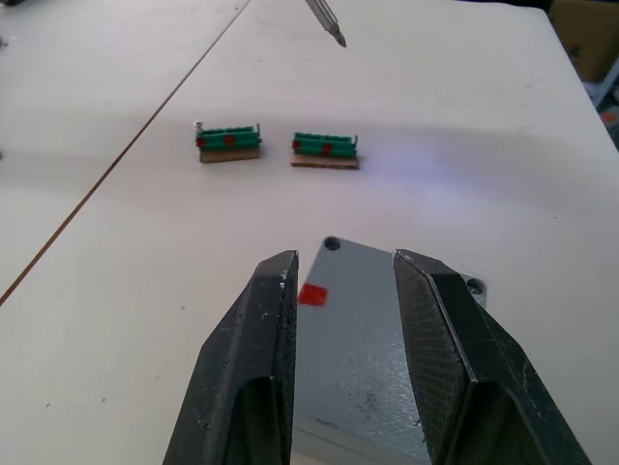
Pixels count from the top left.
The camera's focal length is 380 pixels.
Query: Estimate how far from the lens the surface at [179, 123] is. No need to be exact.
Result: 0.32 metres
Query: Which of the surface at [235, 20] and the surface at [282, 297] is the camera farther from?
Result: The surface at [235, 20]
Query: Need depth of the surface at [277, 433] from the camera. No need to be exact.
Result: 0.06 metres
